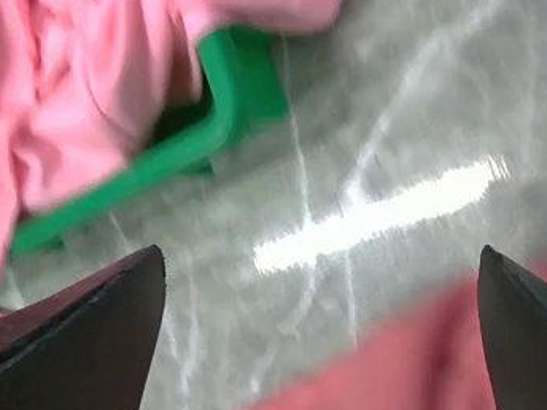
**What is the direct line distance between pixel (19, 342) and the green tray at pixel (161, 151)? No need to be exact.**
Approximately 181 millimeters

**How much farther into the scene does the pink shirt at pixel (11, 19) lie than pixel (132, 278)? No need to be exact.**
Approximately 159 millimeters

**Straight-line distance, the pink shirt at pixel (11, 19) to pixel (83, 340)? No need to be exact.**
Approximately 227 millimeters

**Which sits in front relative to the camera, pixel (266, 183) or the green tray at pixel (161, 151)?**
The green tray at pixel (161, 151)

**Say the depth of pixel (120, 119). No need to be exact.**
Approximately 283 millimeters

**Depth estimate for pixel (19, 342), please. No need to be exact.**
Approximately 93 millimeters

